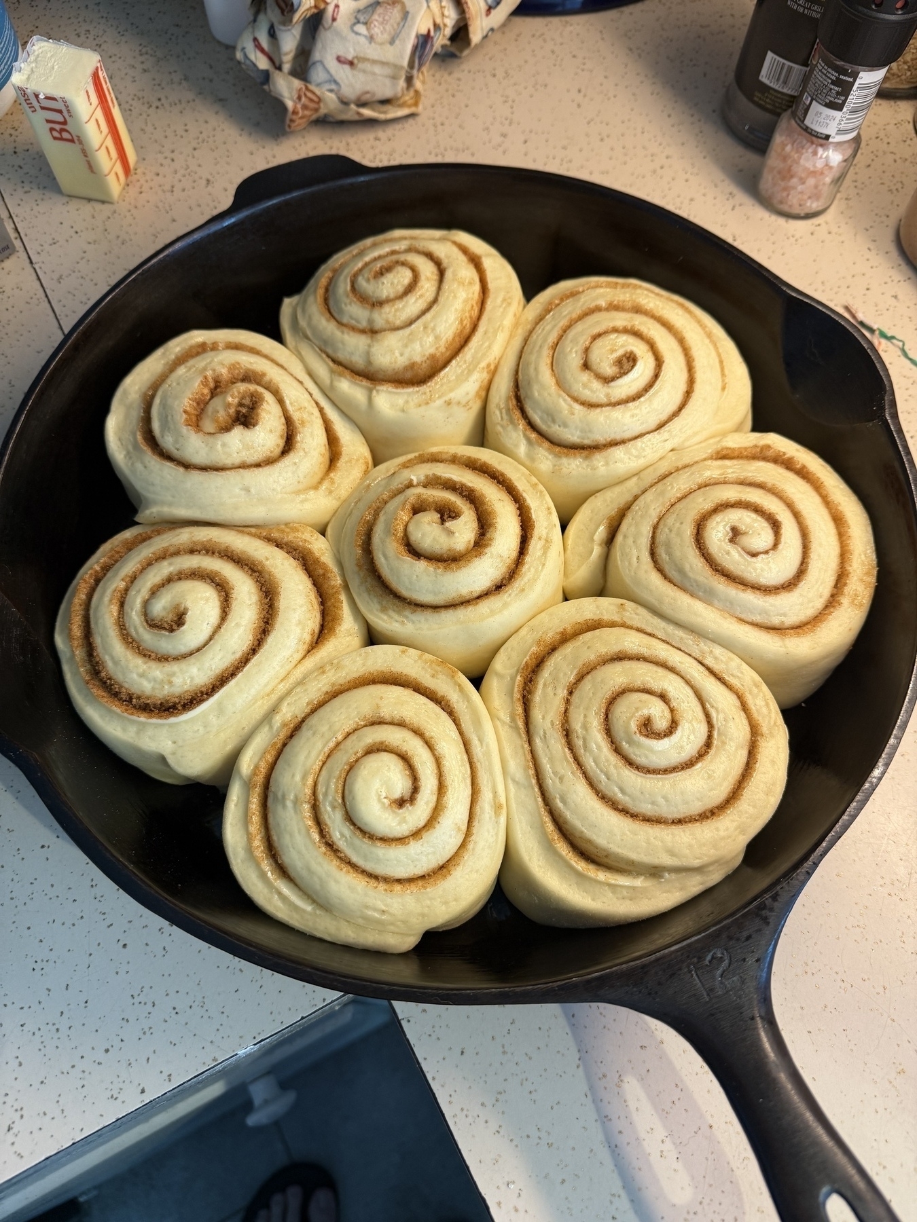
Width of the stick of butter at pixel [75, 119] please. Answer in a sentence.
The span of the stick of butter at pixel [75, 119] from edge to edge is 3.7 cm.
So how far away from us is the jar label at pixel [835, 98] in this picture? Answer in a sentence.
The distance between the lens and the jar label at pixel [835, 98] is 52.0 cm.
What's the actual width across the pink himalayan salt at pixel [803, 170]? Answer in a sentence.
The breadth of the pink himalayan salt at pixel [803, 170] is about 3.9 cm.
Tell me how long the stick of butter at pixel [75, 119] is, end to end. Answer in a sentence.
The object referred to as the stick of butter at pixel [75, 119] is roughly 8.0 cm long.
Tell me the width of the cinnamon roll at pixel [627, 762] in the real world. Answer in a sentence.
Edge to edge, the cinnamon roll at pixel [627, 762] spans 9.6 cm.
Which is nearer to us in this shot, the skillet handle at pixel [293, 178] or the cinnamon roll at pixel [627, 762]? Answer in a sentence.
Of the skillet handle at pixel [293, 178] and the cinnamon roll at pixel [627, 762], the lower depth value goes to the cinnamon roll.
